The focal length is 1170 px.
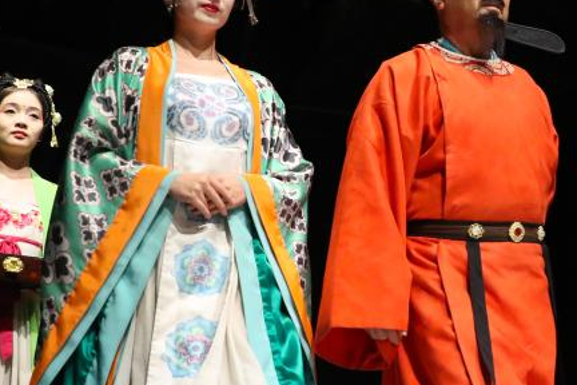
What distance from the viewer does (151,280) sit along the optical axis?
2.69 metres

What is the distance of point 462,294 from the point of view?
8.98 ft

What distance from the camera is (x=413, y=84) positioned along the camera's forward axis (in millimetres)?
2957

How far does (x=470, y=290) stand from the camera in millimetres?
2742

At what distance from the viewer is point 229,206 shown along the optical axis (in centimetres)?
271

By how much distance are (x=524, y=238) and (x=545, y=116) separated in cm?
38

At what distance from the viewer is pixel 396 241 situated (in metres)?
2.77

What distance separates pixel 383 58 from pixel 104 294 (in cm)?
415

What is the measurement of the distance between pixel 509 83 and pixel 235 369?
1063 mm

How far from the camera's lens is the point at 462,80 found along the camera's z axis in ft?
9.73

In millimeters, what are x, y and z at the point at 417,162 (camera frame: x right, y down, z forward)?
(321, -75, 2905)

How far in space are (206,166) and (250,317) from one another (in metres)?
0.40

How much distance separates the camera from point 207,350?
258cm

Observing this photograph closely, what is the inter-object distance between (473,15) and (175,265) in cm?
106

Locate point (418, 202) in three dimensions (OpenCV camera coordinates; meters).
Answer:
(0.32, 0.03, 2.89)

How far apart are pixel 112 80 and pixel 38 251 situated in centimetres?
105

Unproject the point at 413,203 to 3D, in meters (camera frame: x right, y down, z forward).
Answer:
(0.31, 0.03, 2.90)

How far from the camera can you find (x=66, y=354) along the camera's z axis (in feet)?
8.67
